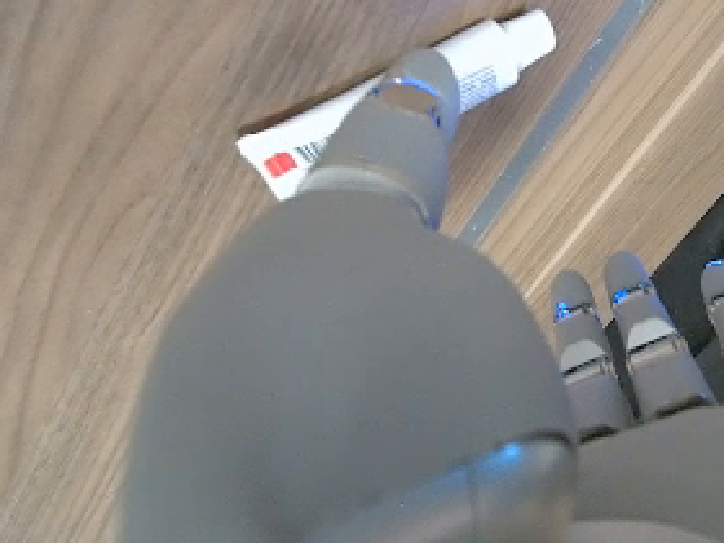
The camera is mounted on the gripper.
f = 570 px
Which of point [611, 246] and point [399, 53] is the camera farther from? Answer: point [611, 246]
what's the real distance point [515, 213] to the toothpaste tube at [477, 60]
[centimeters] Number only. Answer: 12.7
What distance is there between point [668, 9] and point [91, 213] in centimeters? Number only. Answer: 25.9
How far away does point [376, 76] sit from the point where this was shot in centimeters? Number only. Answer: 22.0
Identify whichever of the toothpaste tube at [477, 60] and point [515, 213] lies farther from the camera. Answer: point [515, 213]
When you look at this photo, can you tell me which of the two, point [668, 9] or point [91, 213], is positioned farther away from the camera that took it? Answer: point [668, 9]
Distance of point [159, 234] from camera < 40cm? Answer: yes
